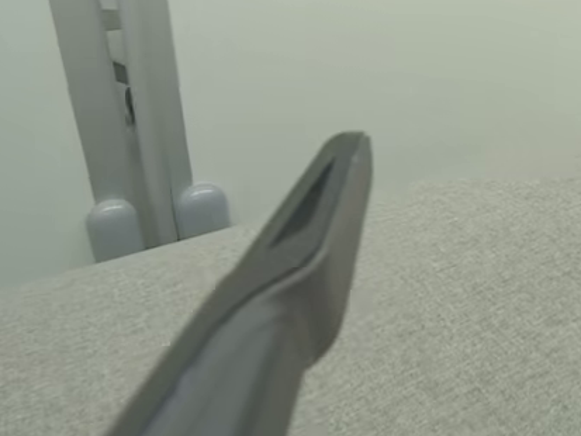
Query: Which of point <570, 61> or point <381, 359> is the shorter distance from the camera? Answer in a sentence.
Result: Measured from the camera, the closer of point <570, 61> and point <381, 359> is point <381, 359>.
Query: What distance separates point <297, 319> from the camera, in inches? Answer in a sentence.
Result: Seen from the camera, point <297, 319> lies at a depth of 3.4 inches.
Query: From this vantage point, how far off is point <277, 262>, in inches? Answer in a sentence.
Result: The estimated depth of point <277, 262> from the camera is 3.4 inches.
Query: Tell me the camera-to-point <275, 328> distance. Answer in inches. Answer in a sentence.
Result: Point <275, 328> is at a depth of 3.2 inches.
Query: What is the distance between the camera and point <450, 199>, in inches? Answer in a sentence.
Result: The distance between the lens and point <450, 199> is 14.4 inches.
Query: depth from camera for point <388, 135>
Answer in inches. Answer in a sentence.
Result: Measured from the camera, point <388, 135> is 27.9 inches away.
